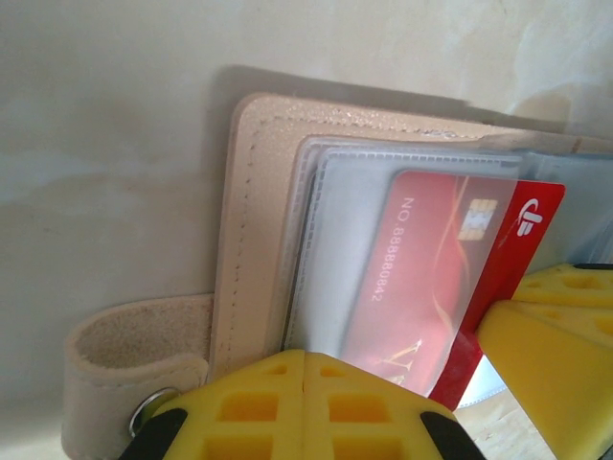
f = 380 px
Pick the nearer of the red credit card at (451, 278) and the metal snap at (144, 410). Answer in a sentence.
The metal snap is the nearer one.
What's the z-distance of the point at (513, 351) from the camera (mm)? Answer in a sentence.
Its depth is about 102 millimeters.
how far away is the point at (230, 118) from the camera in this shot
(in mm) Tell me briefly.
65 millimeters, roughly.
